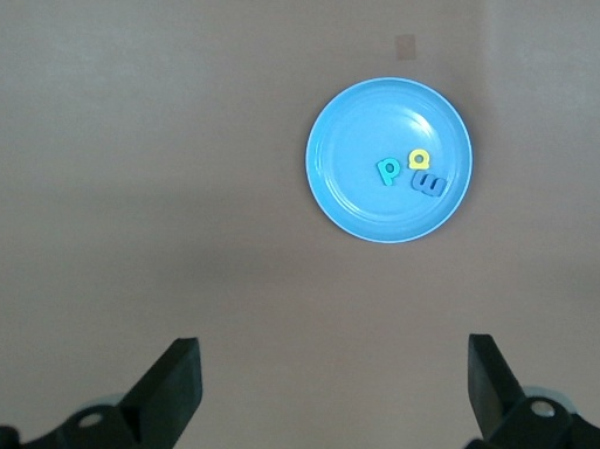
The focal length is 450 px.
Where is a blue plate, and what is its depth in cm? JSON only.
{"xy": [378, 191], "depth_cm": 56.4}
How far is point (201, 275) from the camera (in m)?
0.585
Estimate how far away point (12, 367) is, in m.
0.604
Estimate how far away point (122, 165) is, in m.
0.571
